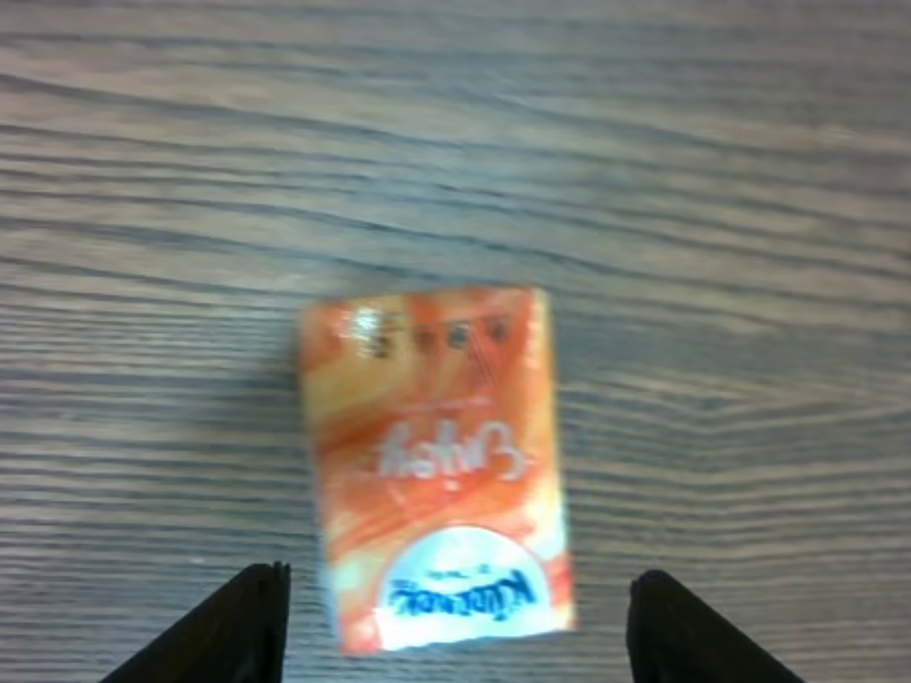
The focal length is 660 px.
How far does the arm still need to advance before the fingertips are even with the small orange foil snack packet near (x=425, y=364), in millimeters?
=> Roughly 51 mm.
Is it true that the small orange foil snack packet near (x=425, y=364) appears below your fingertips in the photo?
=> No.
